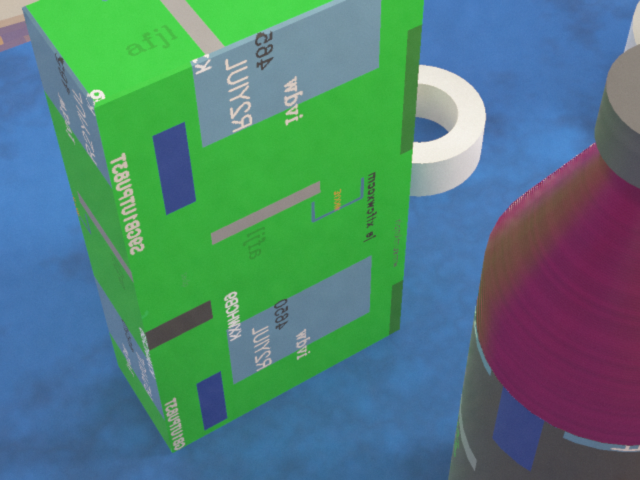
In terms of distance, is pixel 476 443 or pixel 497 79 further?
pixel 497 79

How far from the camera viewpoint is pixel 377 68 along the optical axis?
12.22 inches

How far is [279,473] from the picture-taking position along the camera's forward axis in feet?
1.27

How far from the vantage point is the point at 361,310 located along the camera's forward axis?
0.39 m

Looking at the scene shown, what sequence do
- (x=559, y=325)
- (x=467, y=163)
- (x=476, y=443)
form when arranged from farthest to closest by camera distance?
(x=467, y=163), (x=476, y=443), (x=559, y=325)

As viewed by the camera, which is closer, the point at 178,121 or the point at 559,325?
the point at 559,325

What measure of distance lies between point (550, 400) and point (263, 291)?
11.6cm

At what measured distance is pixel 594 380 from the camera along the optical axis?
0.25 metres

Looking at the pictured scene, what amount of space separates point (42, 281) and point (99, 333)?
0.108 ft

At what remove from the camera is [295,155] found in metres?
0.32

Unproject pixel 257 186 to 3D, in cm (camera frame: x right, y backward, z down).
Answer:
(-1.7, -31.7, -1.4)

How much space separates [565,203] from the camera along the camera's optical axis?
24.6 centimetres

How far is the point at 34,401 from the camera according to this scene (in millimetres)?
404

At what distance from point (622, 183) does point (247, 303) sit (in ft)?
0.49

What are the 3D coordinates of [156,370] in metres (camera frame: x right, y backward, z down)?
(-0.048, -0.351, 0.038)

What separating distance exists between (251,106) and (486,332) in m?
0.08

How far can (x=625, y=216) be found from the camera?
0.23 metres
